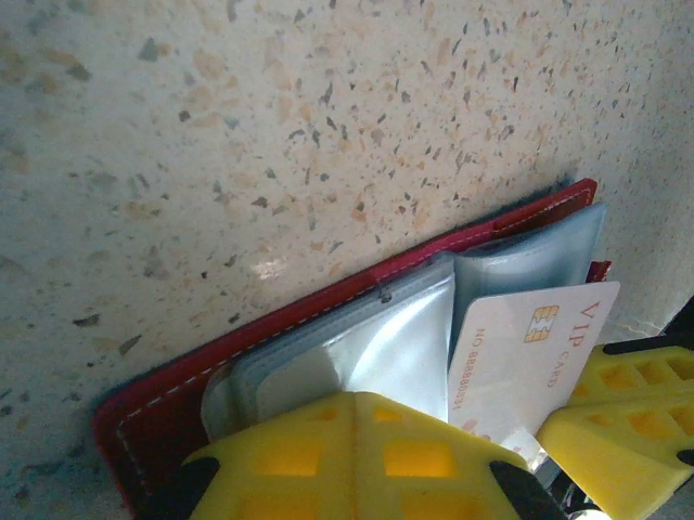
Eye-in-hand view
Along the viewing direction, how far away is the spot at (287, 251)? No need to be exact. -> Relative to the camera, the spot at (287, 251) sits at a depth of 0.08 m.
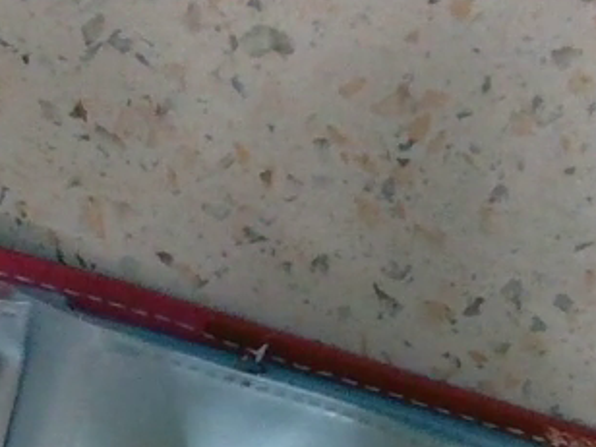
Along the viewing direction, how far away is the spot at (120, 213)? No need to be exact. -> Relative to the camera, the spot at (120, 213) sits at a depth of 0.09 m.
